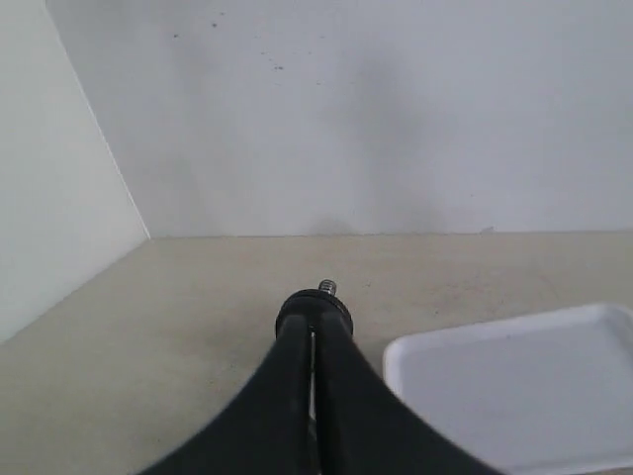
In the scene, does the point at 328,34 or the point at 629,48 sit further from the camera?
the point at 328,34

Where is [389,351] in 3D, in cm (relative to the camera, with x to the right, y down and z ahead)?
(8.7, 15.7, 56.7)

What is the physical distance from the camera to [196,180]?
1007mm

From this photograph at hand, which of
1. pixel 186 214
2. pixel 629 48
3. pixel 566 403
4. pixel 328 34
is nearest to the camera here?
pixel 566 403

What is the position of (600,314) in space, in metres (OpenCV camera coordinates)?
(0.302, 0.103, 0.520)

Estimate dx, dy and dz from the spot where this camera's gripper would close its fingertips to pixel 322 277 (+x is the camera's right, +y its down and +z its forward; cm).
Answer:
(1.4, 6.7, 66.6)

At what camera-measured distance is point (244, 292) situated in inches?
32.46

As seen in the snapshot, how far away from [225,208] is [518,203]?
0.568 metres

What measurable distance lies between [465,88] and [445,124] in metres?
0.057

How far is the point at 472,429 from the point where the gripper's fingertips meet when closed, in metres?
0.394

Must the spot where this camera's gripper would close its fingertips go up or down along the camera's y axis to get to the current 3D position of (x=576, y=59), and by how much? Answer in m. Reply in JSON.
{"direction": "up", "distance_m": 0.217}

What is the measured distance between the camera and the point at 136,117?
996mm

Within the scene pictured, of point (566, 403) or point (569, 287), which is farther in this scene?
point (569, 287)

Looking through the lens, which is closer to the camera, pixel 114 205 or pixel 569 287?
pixel 569 287

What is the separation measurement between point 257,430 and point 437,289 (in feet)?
2.039

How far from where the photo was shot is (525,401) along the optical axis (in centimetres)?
45.7

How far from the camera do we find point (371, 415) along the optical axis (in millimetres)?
74

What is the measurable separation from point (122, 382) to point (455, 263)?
1.658ft

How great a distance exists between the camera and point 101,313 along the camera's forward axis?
92.5cm

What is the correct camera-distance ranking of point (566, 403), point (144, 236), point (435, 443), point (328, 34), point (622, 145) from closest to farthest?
point (435, 443)
point (566, 403)
point (622, 145)
point (328, 34)
point (144, 236)

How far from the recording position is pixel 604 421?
414mm

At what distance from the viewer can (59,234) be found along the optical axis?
1008 mm

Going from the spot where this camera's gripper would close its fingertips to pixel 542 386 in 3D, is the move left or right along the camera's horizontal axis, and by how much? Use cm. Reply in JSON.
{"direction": "right", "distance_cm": 21.7}

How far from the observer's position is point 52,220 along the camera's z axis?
994 millimetres

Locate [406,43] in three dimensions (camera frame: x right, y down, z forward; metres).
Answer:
(0.124, -0.235, 0.664)

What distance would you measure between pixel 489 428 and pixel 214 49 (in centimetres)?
68.7

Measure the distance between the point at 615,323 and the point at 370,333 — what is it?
26.8 cm
